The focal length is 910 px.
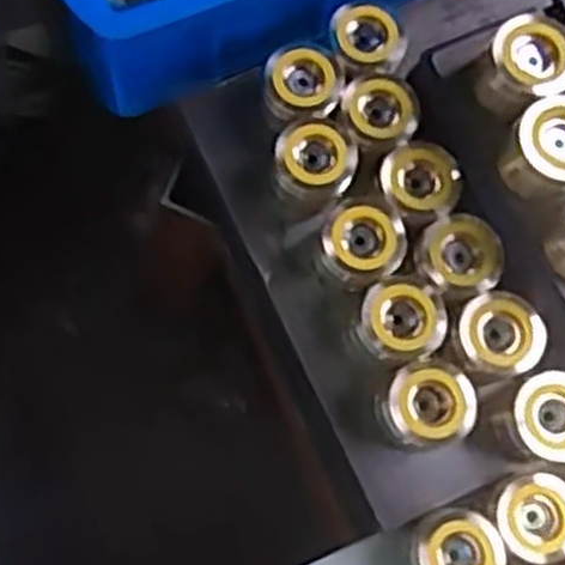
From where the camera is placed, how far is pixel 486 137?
0.456m

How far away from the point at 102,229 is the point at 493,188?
1.658 feet

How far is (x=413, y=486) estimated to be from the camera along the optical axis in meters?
0.461

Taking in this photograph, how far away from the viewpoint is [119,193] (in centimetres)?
86.9

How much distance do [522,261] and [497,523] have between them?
12.5cm

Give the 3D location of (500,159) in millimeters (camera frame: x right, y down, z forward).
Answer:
(103, -59, 443)

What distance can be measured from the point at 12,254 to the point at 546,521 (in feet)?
1.900

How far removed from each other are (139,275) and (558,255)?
1.693 feet

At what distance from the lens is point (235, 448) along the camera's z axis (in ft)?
2.850

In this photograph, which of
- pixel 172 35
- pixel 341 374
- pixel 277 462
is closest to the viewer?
pixel 172 35

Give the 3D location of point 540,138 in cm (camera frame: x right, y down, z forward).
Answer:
(11.5, -6.5, 41.9)

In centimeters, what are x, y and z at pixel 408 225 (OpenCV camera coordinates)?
(6.2, -2.9, 46.0)

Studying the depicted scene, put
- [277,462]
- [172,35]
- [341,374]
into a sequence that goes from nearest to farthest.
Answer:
[172,35]
[341,374]
[277,462]

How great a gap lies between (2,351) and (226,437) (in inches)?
9.07

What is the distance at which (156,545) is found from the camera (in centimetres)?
84.8

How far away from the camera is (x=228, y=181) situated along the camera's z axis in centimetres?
47.9

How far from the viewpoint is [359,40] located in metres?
0.479

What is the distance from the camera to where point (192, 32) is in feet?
1.446

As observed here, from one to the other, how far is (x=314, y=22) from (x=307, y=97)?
0.061 m

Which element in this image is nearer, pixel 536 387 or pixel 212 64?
pixel 536 387

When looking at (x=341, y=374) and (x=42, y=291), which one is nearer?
(x=341, y=374)

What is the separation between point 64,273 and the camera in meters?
0.869
